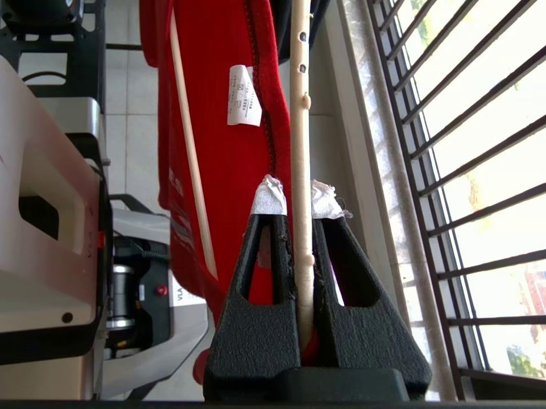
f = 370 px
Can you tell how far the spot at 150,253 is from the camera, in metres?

Approximately 1.040 metres.

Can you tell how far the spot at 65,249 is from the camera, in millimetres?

The depth is 353 millimetres.

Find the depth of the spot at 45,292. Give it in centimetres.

About 32.4 centimetres.

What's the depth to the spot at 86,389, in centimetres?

The camera is 38.5 centimetres from the spot at 86,389.

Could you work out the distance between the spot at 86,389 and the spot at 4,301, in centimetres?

My estimate is 12.9 centimetres.

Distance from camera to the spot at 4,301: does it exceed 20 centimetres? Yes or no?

Yes

